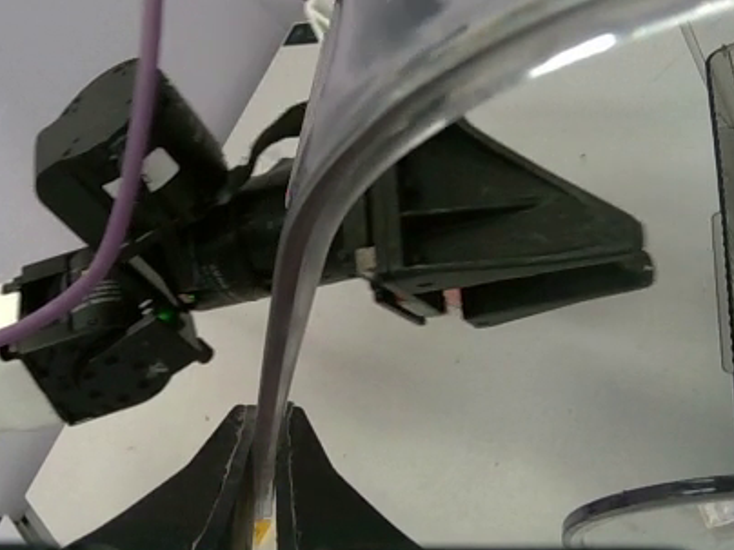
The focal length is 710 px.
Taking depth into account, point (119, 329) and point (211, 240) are six centimetres apart.
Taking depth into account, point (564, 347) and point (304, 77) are fifty-two centimetres apart.
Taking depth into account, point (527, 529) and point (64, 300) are thirty-one centimetres apart.
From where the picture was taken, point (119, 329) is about thirty-one centimetres away.
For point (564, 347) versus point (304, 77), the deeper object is point (304, 77).
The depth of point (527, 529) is forty-four centimetres.
